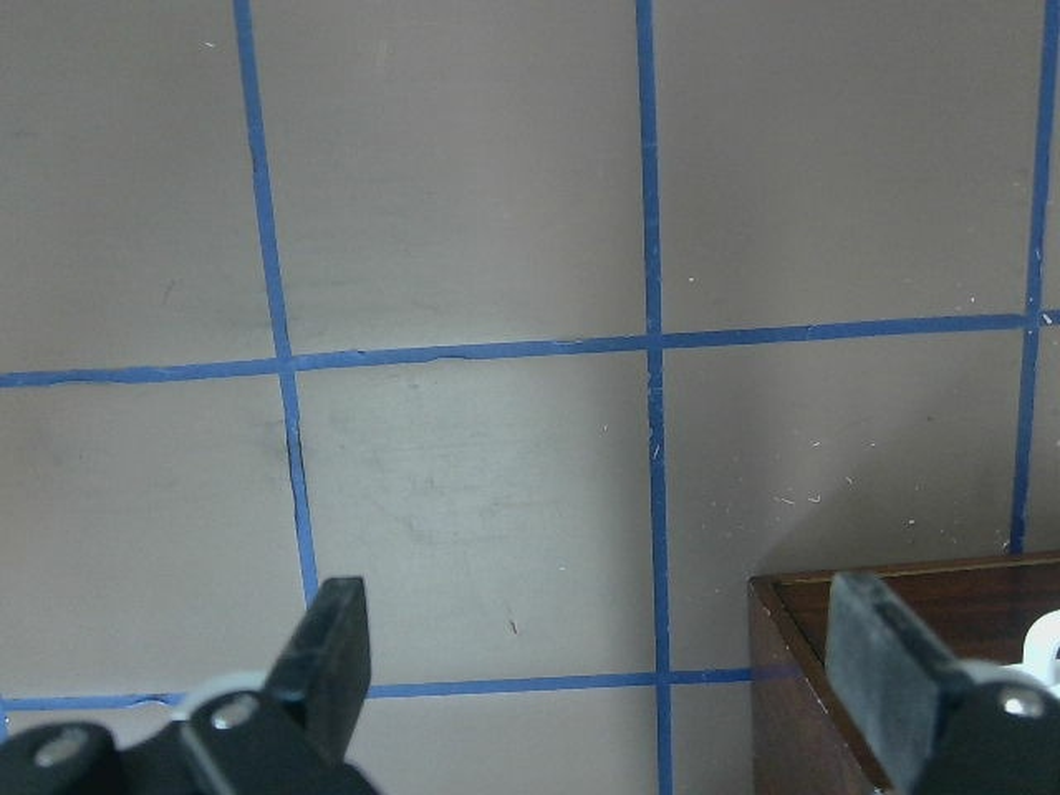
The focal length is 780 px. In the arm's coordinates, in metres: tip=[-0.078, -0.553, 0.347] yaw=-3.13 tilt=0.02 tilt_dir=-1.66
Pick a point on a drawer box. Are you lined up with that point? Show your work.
Drawer box: pixel (978, 610)
Going straight down, the gripper lands at: (572, 358)
Gap right in the picture ≈ 0.238 m
Gap up in the picture ≈ -0.146 m
Picture right, in the arm's axes = (cos(yaw), sin(yaw)) = (cos(-3.13), sin(-3.13)) = (-1.000, -0.012)
Picture up, in the arm's axes = (-sin(yaw), cos(yaw)) = (0.012, -1.000)
Move = gap right × picture right + gap up × picture up = 0.238 × (-1.000, -0.012) + (-0.146) × (0.012, -1.000) = (-0.240, 0.143) m
Target = tip + move = (-0.078, -0.553) + (-0.240, 0.143) = (-0.318, -0.410) m
Length of the move = √((-0.240)² + 0.143²) = 0.279 m
Lined up (within 0.02 m)? 0.279 ≥ 0.02, so no
